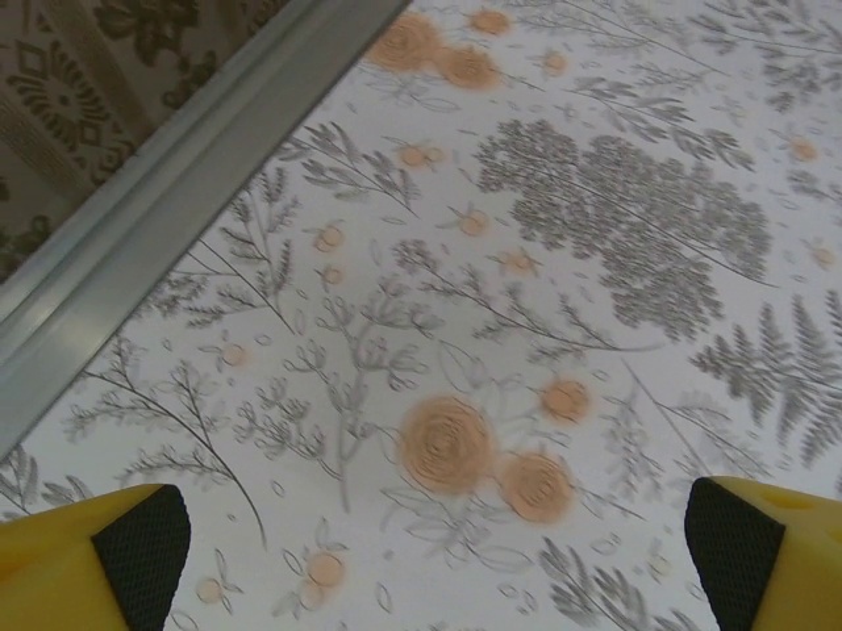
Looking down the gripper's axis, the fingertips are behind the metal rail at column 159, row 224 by 16.3 centimetres.
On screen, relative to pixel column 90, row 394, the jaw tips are lower.
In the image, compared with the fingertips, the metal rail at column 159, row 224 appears higher.
